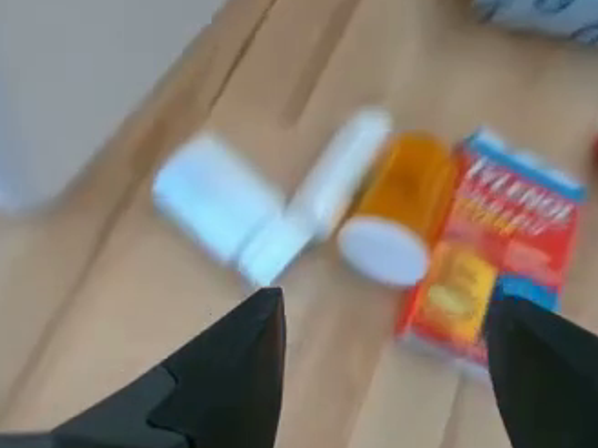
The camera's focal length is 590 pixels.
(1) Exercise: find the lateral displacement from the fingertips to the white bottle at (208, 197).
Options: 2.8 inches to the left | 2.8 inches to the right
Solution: 2.8 inches to the left
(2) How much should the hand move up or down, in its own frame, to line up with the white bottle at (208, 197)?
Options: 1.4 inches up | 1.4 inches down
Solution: 1.4 inches down
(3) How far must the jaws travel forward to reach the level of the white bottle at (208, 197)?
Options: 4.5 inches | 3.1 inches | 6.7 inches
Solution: 6.7 inches
